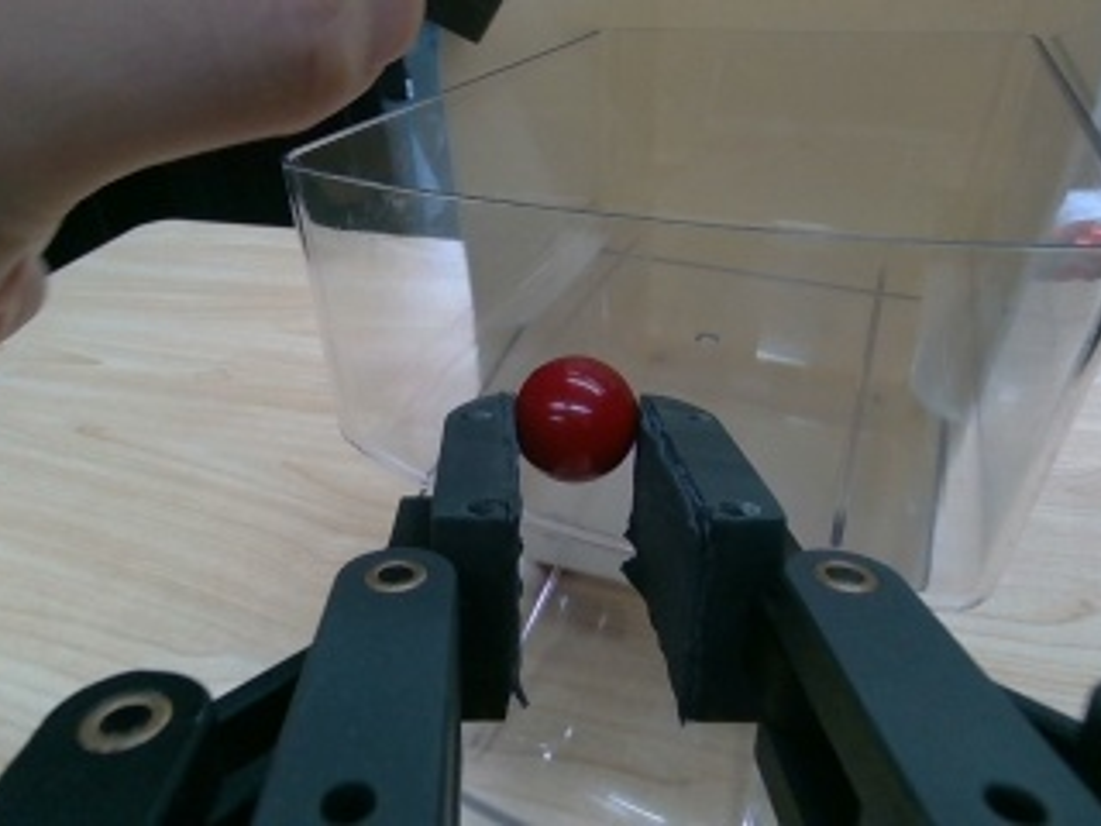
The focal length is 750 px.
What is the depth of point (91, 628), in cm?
26.3
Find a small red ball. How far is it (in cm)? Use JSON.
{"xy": [576, 418], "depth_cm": 10.3}
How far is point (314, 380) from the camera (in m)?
0.389
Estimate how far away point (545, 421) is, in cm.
10.5
